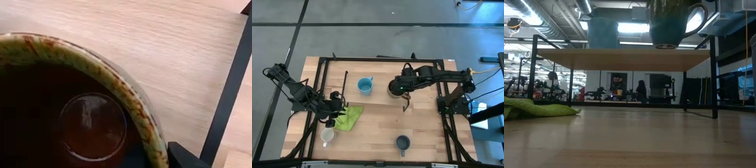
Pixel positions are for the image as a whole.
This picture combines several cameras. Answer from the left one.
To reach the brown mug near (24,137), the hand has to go left.
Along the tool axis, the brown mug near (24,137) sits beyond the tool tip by 3.3 cm.
